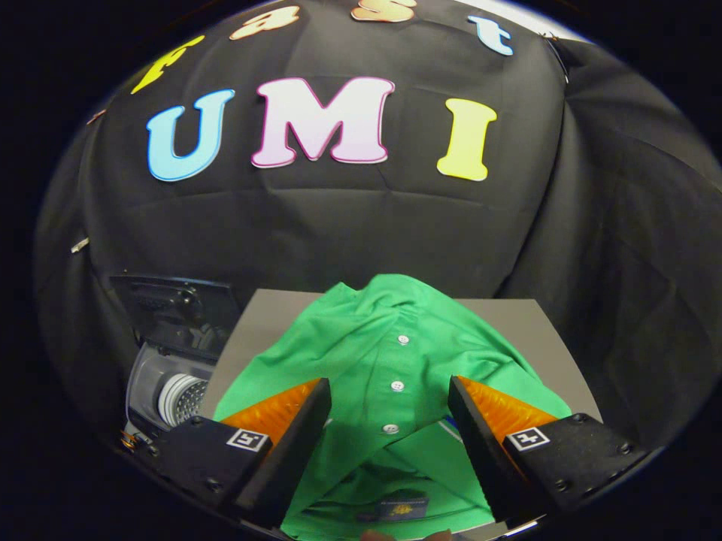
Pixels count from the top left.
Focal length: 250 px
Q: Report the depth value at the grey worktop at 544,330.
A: The camera is 21.8 centimeters from the grey worktop at 544,330.
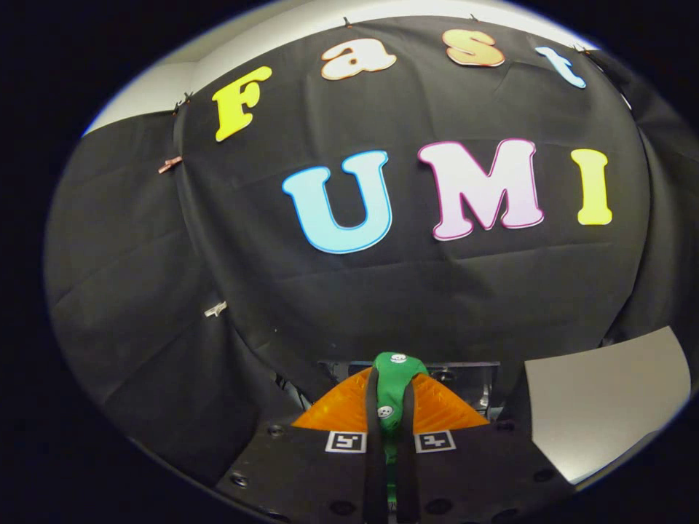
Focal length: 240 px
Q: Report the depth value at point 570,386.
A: The camera is 19.2 centimeters from point 570,386.
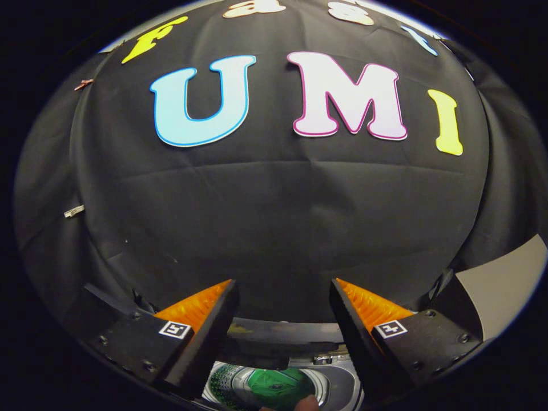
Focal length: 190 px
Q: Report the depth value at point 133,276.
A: The camera is 64.4 centimeters from point 133,276.
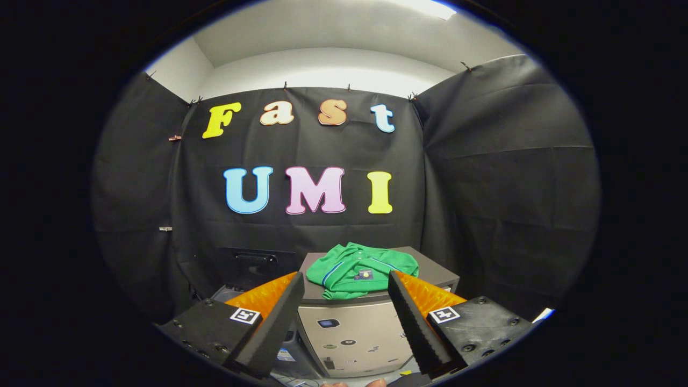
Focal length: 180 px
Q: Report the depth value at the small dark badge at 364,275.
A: The camera is 32.8 centimeters from the small dark badge at 364,275.
